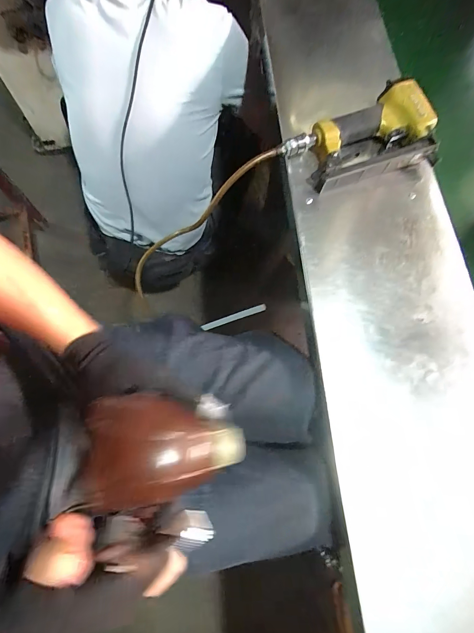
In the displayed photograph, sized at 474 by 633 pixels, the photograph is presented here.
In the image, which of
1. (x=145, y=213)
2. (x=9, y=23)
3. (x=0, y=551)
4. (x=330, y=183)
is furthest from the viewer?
(x=9, y=23)

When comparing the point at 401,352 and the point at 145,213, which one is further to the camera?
the point at 145,213

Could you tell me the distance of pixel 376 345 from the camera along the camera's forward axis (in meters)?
0.399

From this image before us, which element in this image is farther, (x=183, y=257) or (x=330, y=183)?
(x=183, y=257)

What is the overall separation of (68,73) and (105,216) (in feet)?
0.941

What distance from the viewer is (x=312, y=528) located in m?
0.335

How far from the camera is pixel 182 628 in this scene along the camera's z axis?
2.878 feet

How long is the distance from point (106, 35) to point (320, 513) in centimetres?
85.8

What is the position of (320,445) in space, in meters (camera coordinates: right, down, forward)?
(0.109, 0.171, 0.404)

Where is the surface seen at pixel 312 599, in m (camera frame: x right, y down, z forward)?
(0.225, 0.849, 0.901)

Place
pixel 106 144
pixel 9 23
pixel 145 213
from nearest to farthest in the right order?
pixel 106 144 → pixel 145 213 → pixel 9 23

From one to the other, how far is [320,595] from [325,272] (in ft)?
3.334

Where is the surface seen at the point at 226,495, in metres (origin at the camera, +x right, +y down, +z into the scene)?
(-0.013, 0.206, 0.347)

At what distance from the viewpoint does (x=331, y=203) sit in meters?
0.475

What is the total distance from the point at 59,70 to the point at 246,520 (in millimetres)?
899

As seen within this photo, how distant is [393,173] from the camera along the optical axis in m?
0.497

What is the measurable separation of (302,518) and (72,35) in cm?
91.1

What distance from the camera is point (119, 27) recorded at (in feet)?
1.937

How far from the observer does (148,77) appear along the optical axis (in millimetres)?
628

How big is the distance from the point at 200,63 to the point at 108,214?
1.264ft

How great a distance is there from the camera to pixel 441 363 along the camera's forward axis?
39.4 centimetres

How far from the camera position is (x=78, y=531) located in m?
0.186

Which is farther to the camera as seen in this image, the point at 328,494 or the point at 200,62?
the point at 200,62
